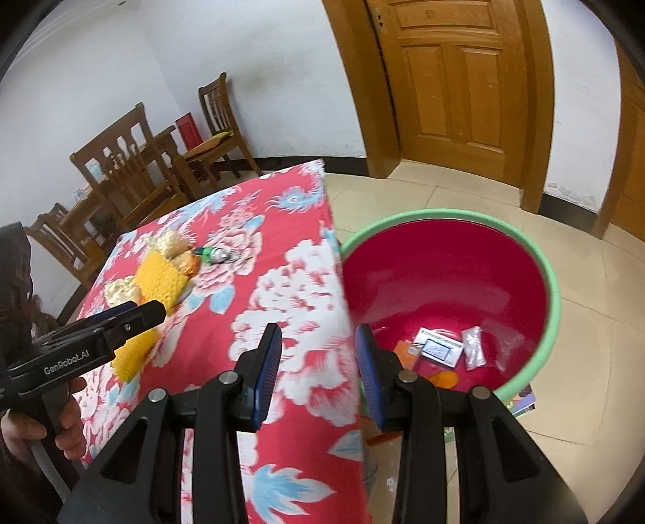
Could you estimate how far point (294, 458) is from the camera? Report lengths in centimetres. -> about 12.9 centimetres
What depth would a depth sensor at the camera report for point (291, 117)? Report lengths in centimetres. -> about 139.3 centimetres
Does point (196, 342) sit beyond the 30 centimetres mark from the camera? (Y/N) -> N
